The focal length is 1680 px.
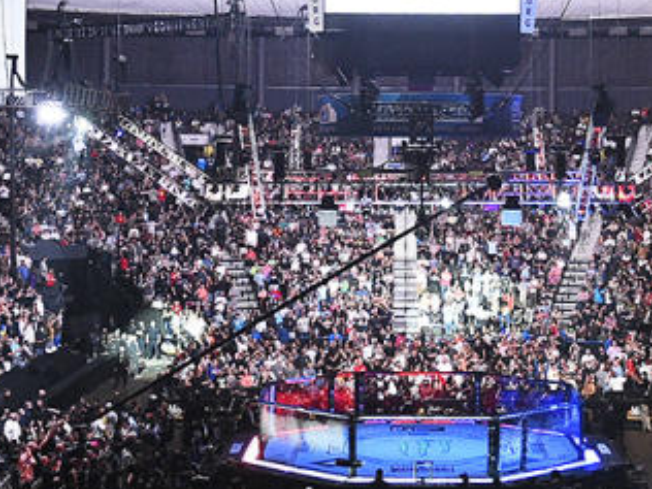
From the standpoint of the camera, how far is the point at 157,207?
126 feet

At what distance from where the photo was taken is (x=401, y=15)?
2853 centimetres

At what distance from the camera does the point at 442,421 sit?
75.2ft

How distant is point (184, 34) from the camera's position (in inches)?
1765

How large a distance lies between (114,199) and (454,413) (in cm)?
1754

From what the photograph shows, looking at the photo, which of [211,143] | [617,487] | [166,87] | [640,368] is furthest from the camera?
[166,87]

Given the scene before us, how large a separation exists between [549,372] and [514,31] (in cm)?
595

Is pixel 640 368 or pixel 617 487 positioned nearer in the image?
pixel 617 487

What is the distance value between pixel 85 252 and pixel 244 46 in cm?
1305

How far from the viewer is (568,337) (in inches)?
1199

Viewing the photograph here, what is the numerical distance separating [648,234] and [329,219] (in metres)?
7.08

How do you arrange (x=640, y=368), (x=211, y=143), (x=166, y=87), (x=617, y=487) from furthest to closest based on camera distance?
(x=166, y=87)
(x=211, y=143)
(x=640, y=368)
(x=617, y=487)

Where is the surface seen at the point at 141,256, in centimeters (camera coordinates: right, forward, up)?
(-389, 3598, -27)

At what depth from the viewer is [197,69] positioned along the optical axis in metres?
49.2

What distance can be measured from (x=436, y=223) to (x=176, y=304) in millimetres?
7074

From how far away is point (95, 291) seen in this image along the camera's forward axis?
35184 mm

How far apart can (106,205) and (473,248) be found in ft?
27.6

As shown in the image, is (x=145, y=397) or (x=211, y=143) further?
(x=211, y=143)

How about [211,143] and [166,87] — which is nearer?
[211,143]

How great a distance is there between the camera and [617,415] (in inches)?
1019

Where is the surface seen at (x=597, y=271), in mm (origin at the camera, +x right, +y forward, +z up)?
(5811, 35785, -570)

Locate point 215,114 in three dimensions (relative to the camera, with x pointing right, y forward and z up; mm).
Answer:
(-2787, 43379, 3295)

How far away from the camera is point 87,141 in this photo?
41.5m
